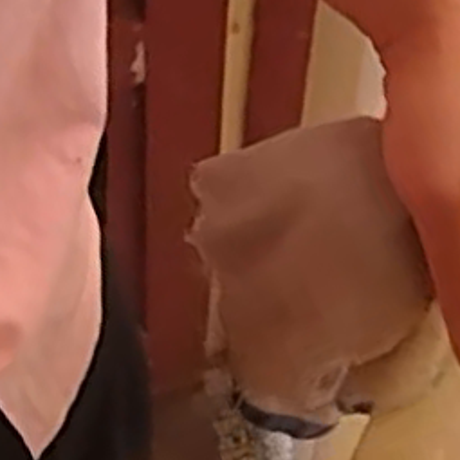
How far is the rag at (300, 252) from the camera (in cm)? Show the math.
Opposite edges: (290, 130), (378, 412)
Actual size ≈ 10.4 cm
Size in the image = √((378 - 290)² + (412 - 130)²) = 295 px
Focal length ≈ 1120 px
Distance = focal length · actual size / size in the image = 1120 · 10.4 / 295 = 39.5 cm
